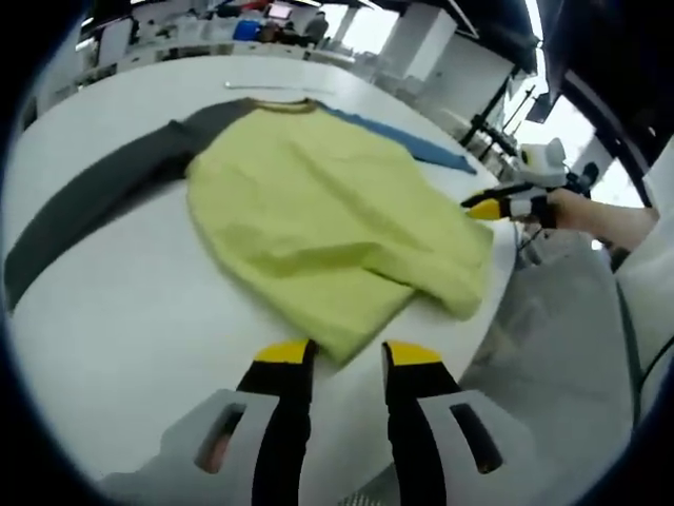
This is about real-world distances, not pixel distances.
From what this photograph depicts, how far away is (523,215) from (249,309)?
33.7 cm

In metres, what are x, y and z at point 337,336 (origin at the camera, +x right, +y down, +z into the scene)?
(-0.005, 0.051, 0.120)

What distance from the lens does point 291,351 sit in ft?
0.295

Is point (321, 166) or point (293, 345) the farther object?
point (321, 166)

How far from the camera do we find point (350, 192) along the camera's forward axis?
214mm

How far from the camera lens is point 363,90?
2.233 ft

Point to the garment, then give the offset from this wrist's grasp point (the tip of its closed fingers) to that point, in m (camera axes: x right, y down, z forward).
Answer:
[325, 216], offset (-0.014, -0.075, 0.058)

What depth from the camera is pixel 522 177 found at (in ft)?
0.833

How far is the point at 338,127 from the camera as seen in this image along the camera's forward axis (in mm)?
324

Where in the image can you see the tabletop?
[116, 305]

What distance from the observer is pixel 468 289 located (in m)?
0.184

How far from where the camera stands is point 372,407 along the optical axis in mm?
109

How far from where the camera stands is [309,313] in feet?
0.405

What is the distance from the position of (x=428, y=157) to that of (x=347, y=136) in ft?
0.619

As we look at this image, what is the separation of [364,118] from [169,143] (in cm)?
37.4

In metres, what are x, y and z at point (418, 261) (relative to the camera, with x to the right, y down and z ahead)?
(0.057, 0.012, 0.172)

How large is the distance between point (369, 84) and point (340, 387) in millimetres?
1097

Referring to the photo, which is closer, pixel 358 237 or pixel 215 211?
pixel 215 211

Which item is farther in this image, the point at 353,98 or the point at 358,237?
the point at 353,98
